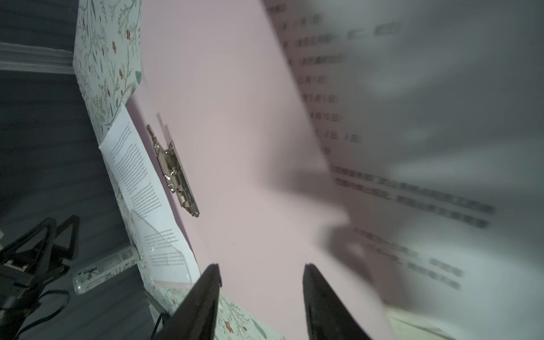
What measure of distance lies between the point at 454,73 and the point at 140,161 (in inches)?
14.35

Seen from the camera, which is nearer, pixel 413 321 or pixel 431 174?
pixel 431 174

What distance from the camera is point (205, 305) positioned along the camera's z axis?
2.88 inches

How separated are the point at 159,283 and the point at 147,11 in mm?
509

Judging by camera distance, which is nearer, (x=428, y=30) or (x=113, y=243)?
(x=428, y=30)

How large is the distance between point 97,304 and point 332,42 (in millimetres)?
878

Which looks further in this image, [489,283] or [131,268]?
[131,268]

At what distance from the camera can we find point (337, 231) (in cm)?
13.1

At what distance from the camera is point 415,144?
0.093 metres

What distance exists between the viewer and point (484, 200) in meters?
0.084

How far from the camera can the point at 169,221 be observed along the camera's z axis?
0.968ft

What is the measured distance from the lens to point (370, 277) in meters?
0.125

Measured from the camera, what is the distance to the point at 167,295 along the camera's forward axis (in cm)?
47.5

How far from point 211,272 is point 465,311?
12.4cm

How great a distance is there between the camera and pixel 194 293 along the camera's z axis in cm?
7.3

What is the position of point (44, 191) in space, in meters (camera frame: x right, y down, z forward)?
(-0.648, 0.058, 0.510)

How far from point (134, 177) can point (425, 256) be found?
40.7cm

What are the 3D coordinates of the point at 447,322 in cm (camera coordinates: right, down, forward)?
(9.1, 7.4, 10.6)

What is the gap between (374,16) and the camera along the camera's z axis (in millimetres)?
89

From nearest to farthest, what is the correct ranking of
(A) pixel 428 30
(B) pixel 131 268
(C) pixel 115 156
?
(A) pixel 428 30 < (C) pixel 115 156 < (B) pixel 131 268

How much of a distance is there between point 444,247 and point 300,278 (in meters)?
0.099

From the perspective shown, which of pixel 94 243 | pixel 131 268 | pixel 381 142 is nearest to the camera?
pixel 381 142

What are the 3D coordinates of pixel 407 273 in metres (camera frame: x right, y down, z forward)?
(0.075, 0.054, 0.112)
